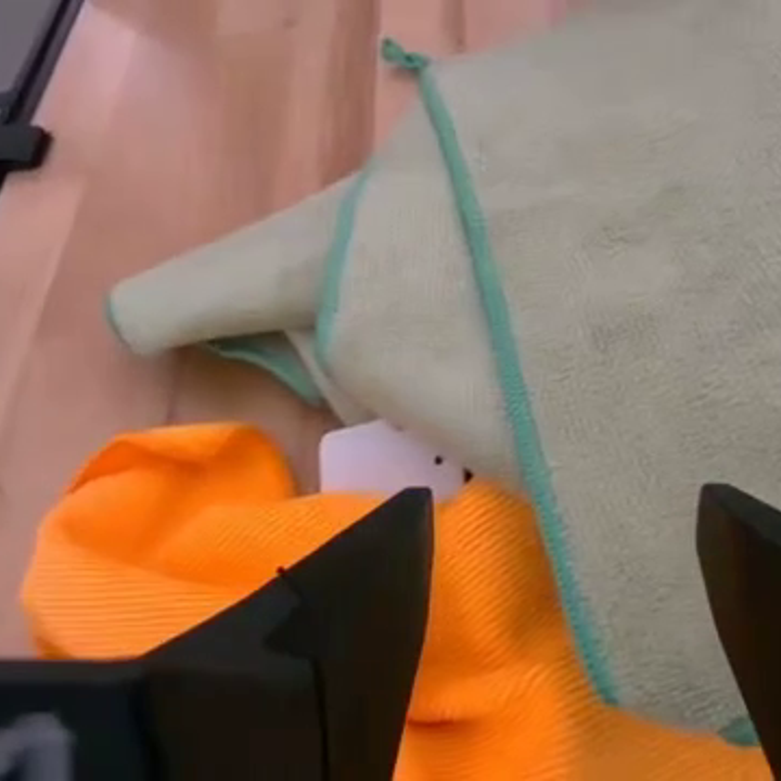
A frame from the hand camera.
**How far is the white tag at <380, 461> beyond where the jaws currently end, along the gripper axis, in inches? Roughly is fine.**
approx. 4 in

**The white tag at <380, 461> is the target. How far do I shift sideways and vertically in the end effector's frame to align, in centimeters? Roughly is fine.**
left 5 cm; down 4 cm

